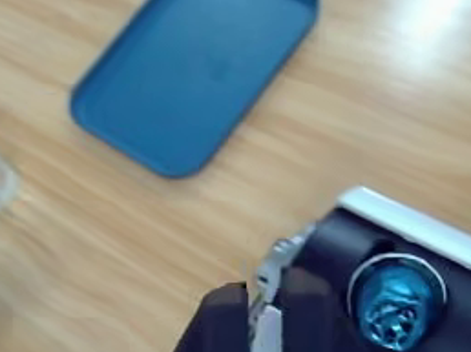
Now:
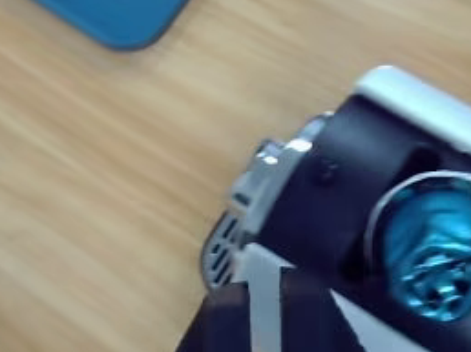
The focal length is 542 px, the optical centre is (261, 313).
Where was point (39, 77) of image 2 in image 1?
[108, 200]
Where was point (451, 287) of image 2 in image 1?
[399, 327]
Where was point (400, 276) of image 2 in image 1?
[365, 320]
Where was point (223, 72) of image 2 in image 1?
[254, 192]
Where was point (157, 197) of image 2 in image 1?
[200, 291]
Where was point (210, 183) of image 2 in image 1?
[244, 279]
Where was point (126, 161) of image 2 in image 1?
[176, 263]
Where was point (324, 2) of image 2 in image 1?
[334, 137]
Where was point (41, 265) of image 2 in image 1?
[103, 348]
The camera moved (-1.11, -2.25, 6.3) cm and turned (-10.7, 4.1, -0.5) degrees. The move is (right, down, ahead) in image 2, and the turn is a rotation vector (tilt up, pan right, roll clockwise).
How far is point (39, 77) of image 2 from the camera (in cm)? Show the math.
Same point in image 1: (108, 200)
Lens distortion: small
With the camera's turn undone = (108, 200) rotated by (10.7, -4.1, 0.5) degrees = (56, 83)
Parallax in x = 56 - 39 = 17 px
Pixels from centre = 56 - 261 = -205 px
Depth = (focal length * move right - pixels from centre * move ahead) / parallax = (542 * (-1.11) - (-205) * 6.3) / 17 = (-601.62 - (-1291.5)) / 17 = 689.88 / 17 = 40.6 cm
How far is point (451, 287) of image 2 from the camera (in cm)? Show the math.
Same point in image 1: (399, 327)
Lens distortion: small
With the camera's turn undone = (399, 327) rotated by (10.7, -4.1, 0.5) degrees = (360, 227)
Parallax in x = 360 - 451 = -91 px
Pixels from centre = 360 - 261 = 99 px
Depth = (focal length * move right - pixels from centre * move ahead) / parallax = (542 * (-1.11) - 99 * 6.3) / (-91) = (-601.62 - 623.7) / (-91) = -1225.32 / (-91) = 13.5 cm
